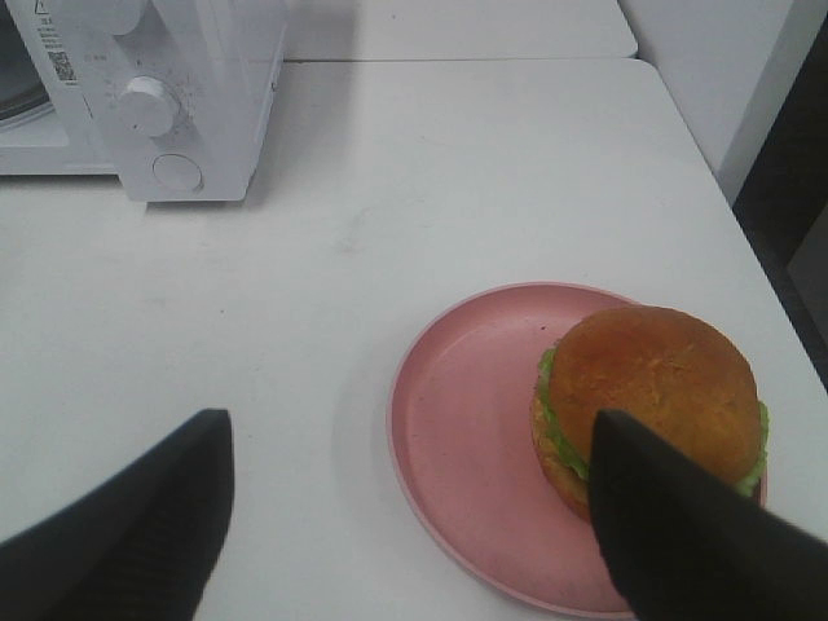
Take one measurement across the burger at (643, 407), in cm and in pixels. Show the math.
Real span ≈ 11.9 cm
Edge pixels: (532, 423), (756, 391)
Span in pixels = √((756 - 532)² + (423 - 391)²) = 226 px
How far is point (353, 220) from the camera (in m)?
0.530
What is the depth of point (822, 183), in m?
1.366
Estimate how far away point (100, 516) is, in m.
0.079
